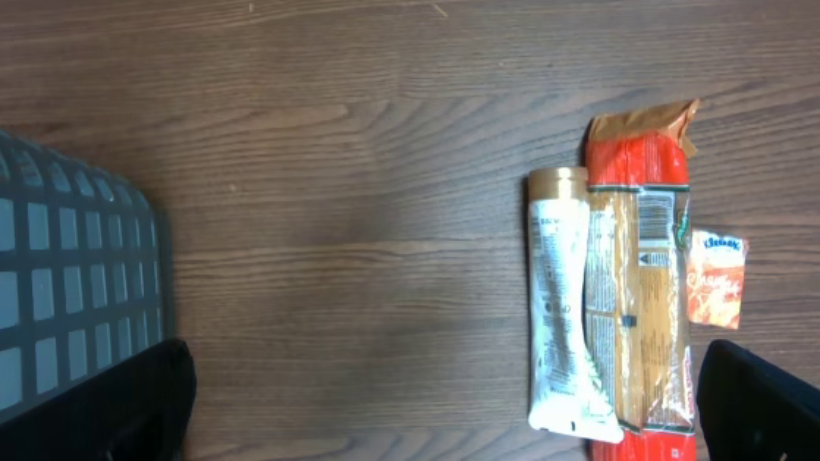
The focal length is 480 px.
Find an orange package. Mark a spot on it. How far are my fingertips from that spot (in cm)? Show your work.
Where the fingertips would meet: at (434, 367), depth ≈ 9.5 cm
Orange package: at (719, 250), depth ≈ 38.1 cm
Ahead = object depth - fingertip depth = 38.1 - 9.5 = 28.6 cm
Right of the fingertips ≈ 22.6 cm
Down from the fingertips ≈ 0.8 cm
Straight-line distance = √(ahead² + right² + down²) = √(28.6² + 22.6² + 0.8²) = 36.5 cm
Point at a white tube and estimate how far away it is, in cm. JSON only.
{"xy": [572, 410], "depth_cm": 36.1}
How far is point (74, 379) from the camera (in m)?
0.265
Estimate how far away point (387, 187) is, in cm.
41.8
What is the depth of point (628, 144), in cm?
37.4
